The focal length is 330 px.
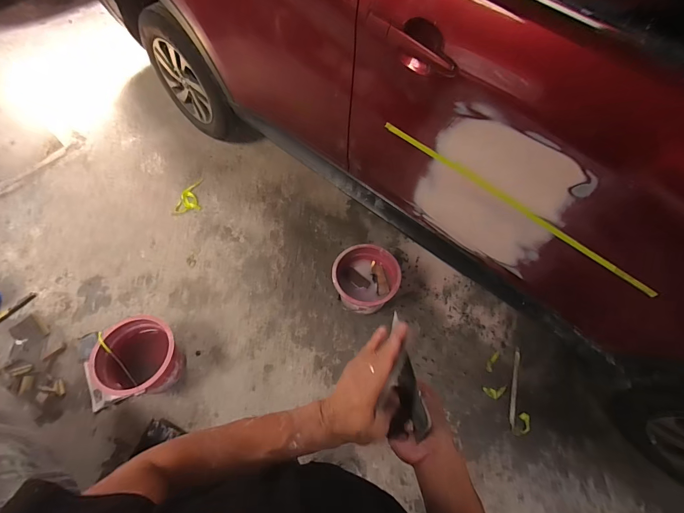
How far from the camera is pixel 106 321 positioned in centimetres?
142.2

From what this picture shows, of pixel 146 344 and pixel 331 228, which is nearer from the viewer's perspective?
pixel 146 344

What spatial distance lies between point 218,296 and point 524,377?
1.350 m

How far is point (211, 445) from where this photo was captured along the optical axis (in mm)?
376

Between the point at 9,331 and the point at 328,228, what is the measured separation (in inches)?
55.47

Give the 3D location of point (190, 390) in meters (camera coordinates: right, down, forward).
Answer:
(-0.588, 0.522, 1.288)

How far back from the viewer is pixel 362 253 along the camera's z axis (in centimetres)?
142.9

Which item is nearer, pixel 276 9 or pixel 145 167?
pixel 145 167

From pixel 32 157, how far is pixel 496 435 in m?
2.680

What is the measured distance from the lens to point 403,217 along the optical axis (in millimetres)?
1305

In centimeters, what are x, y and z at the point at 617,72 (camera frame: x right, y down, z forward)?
(89.2, -59.5, 107.3)

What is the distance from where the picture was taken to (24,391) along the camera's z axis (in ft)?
4.020

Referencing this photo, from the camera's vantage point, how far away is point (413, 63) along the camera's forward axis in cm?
74.8

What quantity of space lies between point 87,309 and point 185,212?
60.7 cm

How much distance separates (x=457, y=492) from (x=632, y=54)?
4.454ft

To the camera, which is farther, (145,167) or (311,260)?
(145,167)

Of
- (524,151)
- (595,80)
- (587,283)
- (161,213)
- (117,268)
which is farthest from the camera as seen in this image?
(161,213)

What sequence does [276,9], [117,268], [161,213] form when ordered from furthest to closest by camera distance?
1. [276,9]
2. [161,213]
3. [117,268]

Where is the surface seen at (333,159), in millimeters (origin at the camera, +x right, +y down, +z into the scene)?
(-34, -383, 1311)

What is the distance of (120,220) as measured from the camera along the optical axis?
165.9 cm

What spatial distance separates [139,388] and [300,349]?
57.9cm

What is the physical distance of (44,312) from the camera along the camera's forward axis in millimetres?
1401

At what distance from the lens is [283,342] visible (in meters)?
1.397
